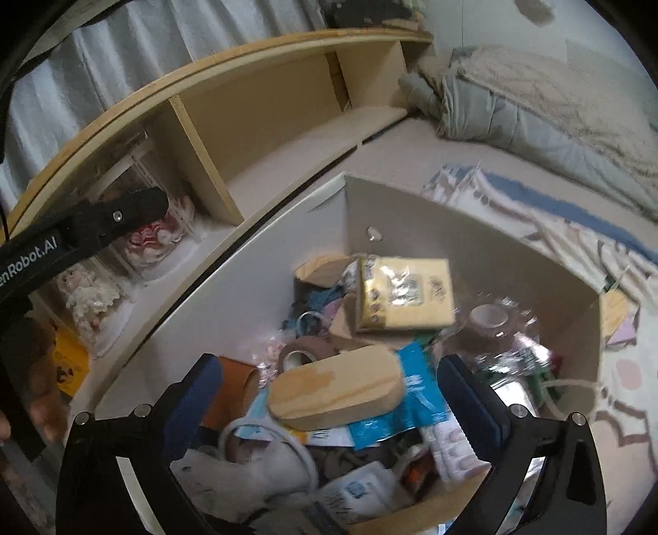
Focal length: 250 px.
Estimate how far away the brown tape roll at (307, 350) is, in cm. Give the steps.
Real size: about 4.1 cm
Opposite edges: (278, 359), (328, 342)
Apparent size = sqrt((328 - 278)^2 + (359 - 342)^2) = 53 px
Distance = focal length * real size / apparent size = 250 * 4.1 / 53 = 19.3 cm
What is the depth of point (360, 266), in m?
0.188
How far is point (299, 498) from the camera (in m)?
0.112
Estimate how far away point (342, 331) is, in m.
0.195
